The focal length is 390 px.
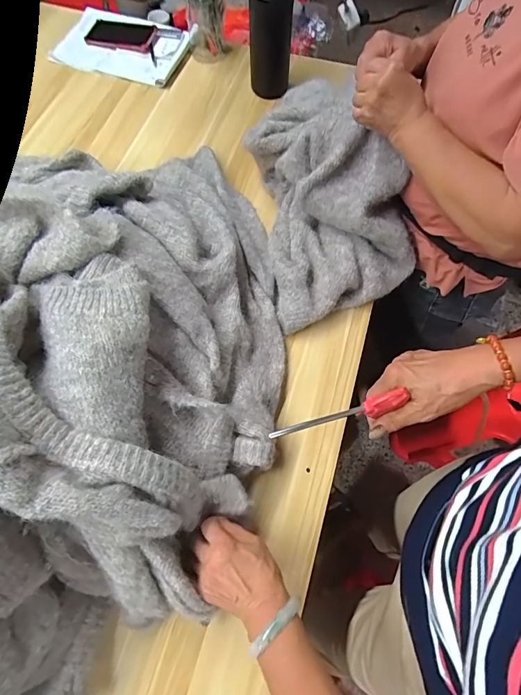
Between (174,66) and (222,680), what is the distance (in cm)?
111.9

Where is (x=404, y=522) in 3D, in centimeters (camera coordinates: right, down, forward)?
(25.5, 31.0, 69.2)

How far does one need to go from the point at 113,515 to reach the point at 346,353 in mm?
432

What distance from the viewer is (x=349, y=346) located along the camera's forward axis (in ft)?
2.175

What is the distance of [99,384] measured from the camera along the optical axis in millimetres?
415

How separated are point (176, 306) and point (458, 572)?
16.08 inches

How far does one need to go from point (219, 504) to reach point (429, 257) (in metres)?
0.499

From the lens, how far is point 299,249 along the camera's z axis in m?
0.659

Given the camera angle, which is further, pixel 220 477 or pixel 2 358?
pixel 220 477

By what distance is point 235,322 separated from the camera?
1.887 ft

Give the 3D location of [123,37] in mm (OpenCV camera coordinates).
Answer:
(-311, -704, 891)

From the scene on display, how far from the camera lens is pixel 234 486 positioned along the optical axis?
19.89 inches

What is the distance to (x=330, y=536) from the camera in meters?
1.094

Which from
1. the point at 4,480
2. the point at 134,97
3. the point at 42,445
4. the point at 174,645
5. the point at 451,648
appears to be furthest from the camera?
the point at 134,97

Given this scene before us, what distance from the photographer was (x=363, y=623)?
564 millimetres

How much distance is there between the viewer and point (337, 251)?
0.650m

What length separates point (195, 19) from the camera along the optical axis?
0.826m

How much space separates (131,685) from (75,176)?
0.681m

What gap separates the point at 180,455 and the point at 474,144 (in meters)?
0.523

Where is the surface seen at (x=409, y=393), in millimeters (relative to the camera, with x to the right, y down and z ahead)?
(150, 46, 394)

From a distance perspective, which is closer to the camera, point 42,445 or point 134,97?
point 42,445

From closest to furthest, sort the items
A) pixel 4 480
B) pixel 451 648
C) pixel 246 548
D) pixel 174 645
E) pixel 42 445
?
1. pixel 451 648
2. pixel 4 480
3. pixel 42 445
4. pixel 246 548
5. pixel 174 645

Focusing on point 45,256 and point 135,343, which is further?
point 45,256
